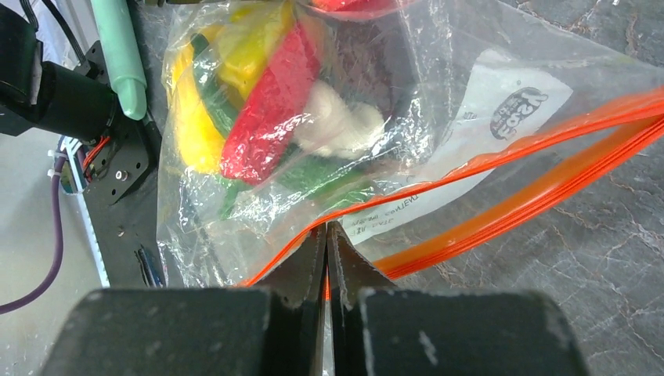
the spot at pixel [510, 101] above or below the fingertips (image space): above
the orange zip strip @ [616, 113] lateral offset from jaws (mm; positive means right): 136
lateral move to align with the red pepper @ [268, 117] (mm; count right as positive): -34
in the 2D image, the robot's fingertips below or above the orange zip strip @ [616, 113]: below
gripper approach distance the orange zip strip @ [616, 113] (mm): 46
